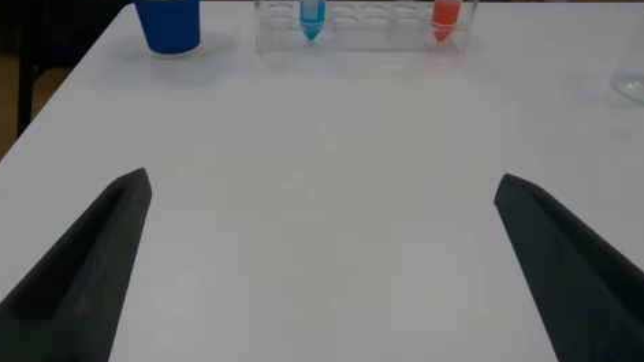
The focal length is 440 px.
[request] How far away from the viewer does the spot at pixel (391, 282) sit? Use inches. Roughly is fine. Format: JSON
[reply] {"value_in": 11}
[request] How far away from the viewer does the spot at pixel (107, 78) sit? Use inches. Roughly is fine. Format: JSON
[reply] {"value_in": 18}
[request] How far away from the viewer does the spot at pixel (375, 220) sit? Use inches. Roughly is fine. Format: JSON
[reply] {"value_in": 12}
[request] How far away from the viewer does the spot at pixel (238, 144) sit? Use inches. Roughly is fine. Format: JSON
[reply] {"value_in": 15}
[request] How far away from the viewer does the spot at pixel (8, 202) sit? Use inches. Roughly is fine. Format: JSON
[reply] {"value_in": 12}
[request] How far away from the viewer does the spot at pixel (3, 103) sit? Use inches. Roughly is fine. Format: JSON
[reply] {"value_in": 69}
